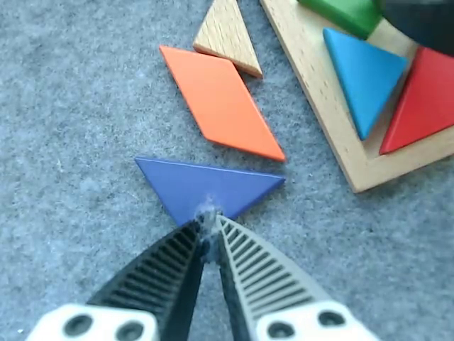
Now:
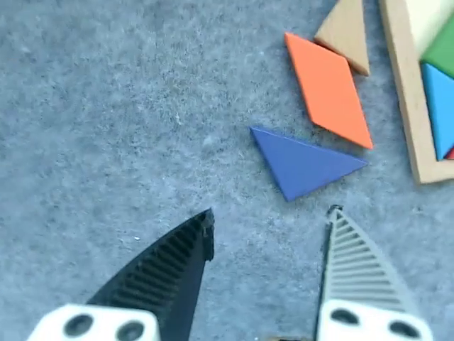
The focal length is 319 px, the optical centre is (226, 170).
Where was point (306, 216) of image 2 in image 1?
hidden
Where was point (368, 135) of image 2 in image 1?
[275, 143]
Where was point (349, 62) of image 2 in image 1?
[235, 64]
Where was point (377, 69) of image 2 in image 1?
[275, 69]
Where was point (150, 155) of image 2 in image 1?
[33, 215]
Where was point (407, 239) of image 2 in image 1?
[367, 277]
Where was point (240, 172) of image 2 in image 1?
[137, 219]
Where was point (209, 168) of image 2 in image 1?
[100, 220]
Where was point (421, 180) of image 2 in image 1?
[357, 187]
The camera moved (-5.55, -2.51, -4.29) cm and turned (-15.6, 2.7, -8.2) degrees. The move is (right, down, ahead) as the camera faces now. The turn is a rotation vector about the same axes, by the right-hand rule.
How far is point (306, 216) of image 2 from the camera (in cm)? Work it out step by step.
Same point in image 1: hidden, so can't triangulate
Depth by eye ≈ 18.6 cm
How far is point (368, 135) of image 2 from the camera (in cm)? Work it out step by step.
Same point in image 1: (275, 143)
Lens distortion: small
Without the rotation = (275, 143) rotated by (15.6, -2.7, 8.2) degrees = (272, 59)
Disparity in x = 272 − 368 = -96 px
Pixels from centre = 272 − 226 = 46 px
Depth = (focal length × move right − pixels from centre × move ahead) ÷ disparity = (319 × (-5.55) − 46 × (-4.29)) ÷ (-96) = (-1770.45 − (-197.34)) ÷ (-96) = -1573.11 ÷ (-96) = 16.4 cm
